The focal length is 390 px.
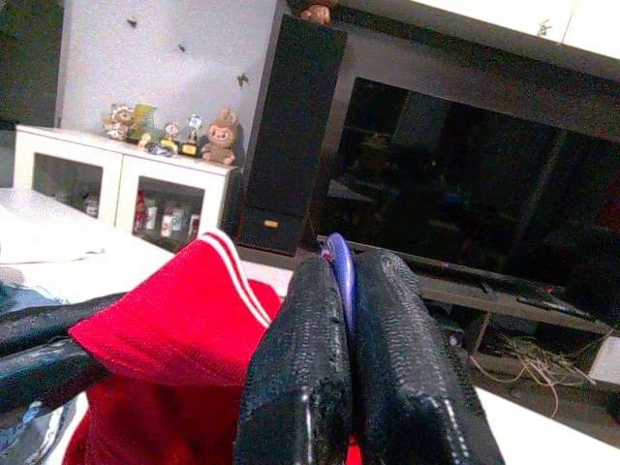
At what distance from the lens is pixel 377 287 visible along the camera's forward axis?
75 millimetres

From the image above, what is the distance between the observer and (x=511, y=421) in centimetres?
58.6

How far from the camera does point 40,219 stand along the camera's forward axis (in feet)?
3.17

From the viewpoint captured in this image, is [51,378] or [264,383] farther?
[51,378]

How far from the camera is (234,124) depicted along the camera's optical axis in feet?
5.06

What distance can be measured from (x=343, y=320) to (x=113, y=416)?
0.13m

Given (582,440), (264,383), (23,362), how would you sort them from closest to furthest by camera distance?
(264,383), (23,362), (582,440)

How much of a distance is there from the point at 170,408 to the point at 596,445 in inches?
27.19

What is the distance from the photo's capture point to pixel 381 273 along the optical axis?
0.262ft

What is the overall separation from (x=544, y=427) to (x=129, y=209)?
127.3cm

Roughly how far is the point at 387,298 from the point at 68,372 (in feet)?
0.44

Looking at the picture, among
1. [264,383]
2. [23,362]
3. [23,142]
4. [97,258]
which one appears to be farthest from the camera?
[23,142]

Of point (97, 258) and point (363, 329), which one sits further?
point (97, 258)

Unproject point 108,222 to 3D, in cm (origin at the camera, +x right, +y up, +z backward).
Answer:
(-68.7, 2.3, -133.3)

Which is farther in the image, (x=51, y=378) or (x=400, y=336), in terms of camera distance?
(x=51, y=378)

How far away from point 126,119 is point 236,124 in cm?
43.7

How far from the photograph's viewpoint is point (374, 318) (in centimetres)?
6.8

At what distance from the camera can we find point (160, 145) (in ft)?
4.57

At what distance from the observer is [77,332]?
144mm

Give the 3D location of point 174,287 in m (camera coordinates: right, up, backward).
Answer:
(-0.049, -0.021, -0.142)

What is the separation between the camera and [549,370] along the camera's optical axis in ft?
4.79

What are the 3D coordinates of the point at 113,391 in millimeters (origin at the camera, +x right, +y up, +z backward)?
(-79, -66, -157)
